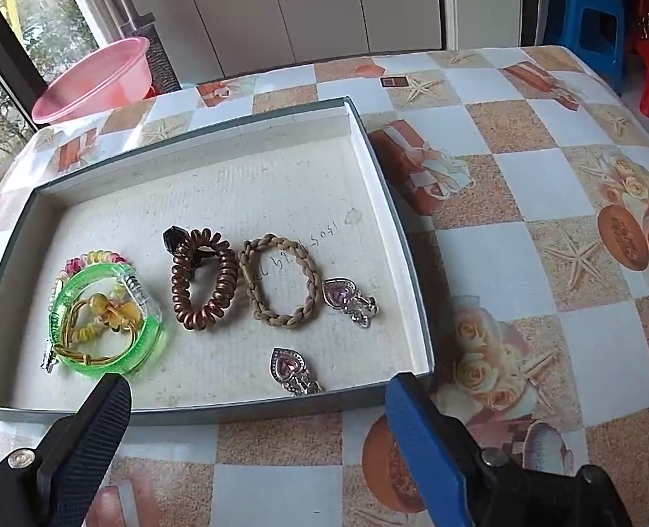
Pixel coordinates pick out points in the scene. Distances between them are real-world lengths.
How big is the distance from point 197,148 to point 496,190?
22.5 cm

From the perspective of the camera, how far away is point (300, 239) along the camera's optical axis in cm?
24.0

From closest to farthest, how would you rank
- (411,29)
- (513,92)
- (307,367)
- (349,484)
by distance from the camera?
(349,484) < (307,367) < (513,92) < (411,29)

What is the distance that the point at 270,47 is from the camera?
1.317 metres

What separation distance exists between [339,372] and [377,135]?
0.623 feet

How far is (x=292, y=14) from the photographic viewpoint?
47.32 inches

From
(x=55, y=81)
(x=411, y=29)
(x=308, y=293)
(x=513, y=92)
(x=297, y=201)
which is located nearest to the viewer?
(x=308, y=293)

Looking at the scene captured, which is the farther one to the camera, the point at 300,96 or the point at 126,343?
the point at 300,96

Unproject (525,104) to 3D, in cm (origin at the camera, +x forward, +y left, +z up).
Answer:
(29.5, -18.5, 14.0)

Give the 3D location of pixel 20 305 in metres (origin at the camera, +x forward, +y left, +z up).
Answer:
(0.239, 0.239, -0.033)

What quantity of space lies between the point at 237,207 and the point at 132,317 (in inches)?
4.11

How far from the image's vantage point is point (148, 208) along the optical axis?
27.9 centimetres

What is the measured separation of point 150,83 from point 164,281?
938mm

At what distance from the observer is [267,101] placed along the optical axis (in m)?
0.349

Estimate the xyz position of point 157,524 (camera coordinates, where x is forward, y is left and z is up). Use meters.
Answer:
(0.152, 0.079, -0.134)

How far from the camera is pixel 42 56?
0.905 metres

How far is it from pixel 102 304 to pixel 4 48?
1.102m

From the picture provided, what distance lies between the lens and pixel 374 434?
173mm

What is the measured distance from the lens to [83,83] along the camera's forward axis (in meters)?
0.954

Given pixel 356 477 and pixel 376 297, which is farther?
pixel 376 297

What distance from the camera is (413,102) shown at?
1.042 feet

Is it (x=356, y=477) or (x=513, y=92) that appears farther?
(x=513, y=92)

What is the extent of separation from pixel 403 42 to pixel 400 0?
0.594ft
